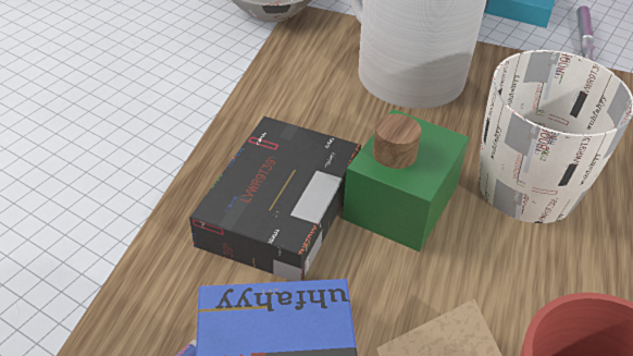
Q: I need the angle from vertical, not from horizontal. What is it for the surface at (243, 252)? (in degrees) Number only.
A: 0
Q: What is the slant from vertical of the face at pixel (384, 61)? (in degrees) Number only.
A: 1
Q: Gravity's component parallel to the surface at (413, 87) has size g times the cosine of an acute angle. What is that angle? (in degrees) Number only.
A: 1
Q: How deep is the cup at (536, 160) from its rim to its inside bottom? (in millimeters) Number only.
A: 77
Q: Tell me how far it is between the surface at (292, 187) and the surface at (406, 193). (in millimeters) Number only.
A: 73
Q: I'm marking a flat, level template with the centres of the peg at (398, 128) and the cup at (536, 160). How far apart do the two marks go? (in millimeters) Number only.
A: 105
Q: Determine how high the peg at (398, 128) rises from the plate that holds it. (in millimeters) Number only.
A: 20
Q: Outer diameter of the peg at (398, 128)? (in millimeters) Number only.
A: 28
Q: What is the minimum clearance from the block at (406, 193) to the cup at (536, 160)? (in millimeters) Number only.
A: 10
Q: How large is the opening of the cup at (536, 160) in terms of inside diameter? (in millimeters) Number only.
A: 84
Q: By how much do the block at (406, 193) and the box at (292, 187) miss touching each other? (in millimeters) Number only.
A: 4
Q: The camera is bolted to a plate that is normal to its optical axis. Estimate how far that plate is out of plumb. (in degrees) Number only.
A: 45
